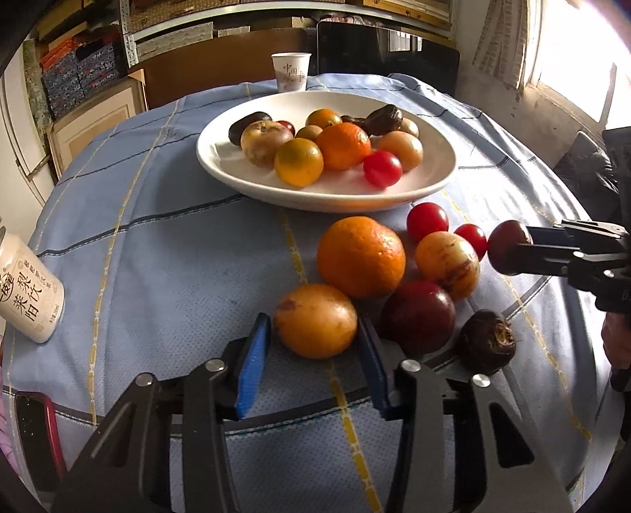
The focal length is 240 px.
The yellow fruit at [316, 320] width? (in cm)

About 3.8cm

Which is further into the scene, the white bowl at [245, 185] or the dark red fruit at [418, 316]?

The white bowl

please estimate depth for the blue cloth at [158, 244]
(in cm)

About 16.1cm

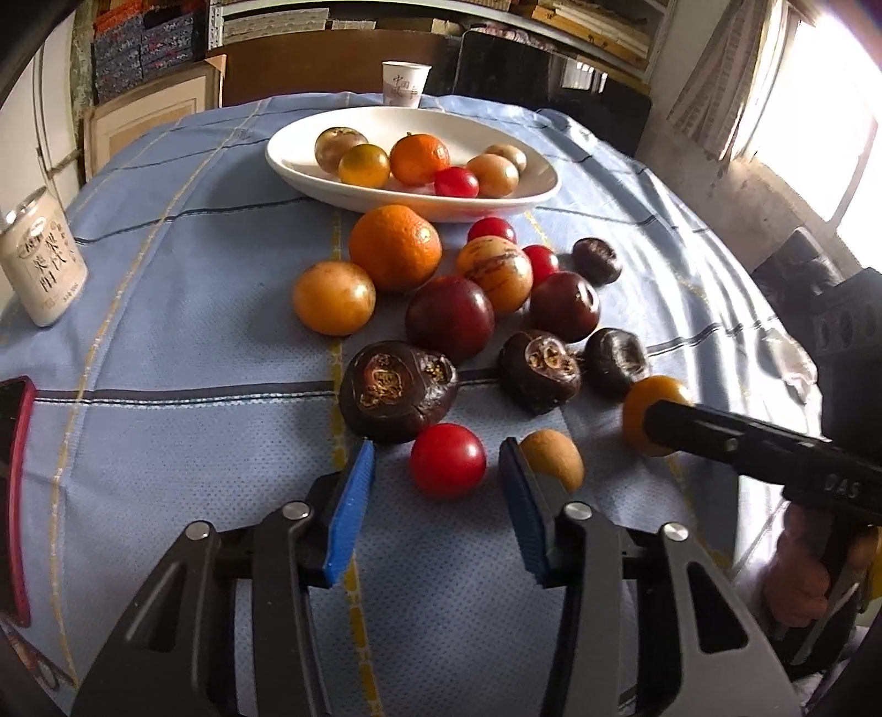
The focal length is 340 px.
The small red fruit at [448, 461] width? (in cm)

About 2.7cm

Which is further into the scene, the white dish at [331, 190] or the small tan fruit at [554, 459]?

The white dish

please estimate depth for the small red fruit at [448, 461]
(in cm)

About 10.8cm

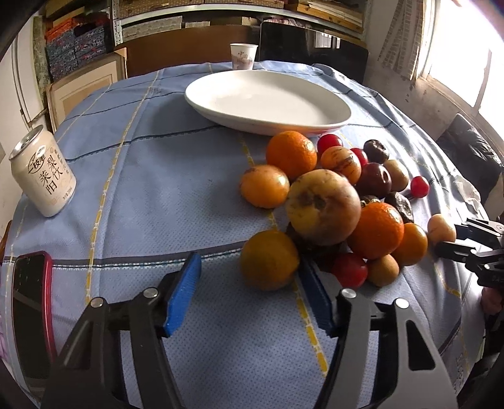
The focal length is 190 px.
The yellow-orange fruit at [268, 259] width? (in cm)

About 3.5cm

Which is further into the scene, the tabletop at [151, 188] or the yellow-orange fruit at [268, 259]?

The tabletop

